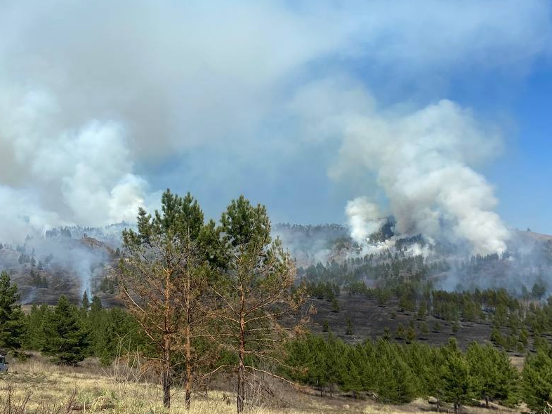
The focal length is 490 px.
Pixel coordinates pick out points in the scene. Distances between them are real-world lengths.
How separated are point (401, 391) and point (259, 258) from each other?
138 feet

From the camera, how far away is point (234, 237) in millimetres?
23595

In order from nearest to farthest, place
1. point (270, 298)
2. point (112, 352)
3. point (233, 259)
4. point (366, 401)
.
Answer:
point (270, 298)
point (233, 259)
point (112, 352)
point (366, 401)

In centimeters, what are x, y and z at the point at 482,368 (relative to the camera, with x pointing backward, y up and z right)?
(-5186, -1647, 2079)

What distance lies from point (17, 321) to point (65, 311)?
467cm

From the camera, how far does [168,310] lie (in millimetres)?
16286

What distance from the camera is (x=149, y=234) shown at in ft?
73.9

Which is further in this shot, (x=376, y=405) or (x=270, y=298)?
(x=376, y=405)

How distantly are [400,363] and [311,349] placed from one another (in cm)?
974

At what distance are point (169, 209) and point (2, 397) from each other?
51.1ft

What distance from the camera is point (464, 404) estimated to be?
56390 millimetres

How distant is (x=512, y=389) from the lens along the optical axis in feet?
175

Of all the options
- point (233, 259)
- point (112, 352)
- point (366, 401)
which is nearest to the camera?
point (233, 259)

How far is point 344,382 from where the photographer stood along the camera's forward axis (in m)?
54.5

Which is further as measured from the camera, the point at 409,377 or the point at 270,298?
the point at 409,377

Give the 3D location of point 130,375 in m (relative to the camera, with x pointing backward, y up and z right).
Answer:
(-12.48, -4.38, -3.79)

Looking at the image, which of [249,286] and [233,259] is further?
[233,259]

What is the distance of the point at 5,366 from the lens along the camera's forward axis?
3021 cm

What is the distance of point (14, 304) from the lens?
176ft

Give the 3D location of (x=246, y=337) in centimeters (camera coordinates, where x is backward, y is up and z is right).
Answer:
(-1799, -484, -112)

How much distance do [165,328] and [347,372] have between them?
140 feet

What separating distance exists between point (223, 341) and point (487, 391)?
149 feet

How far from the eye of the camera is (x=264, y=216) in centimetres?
2075
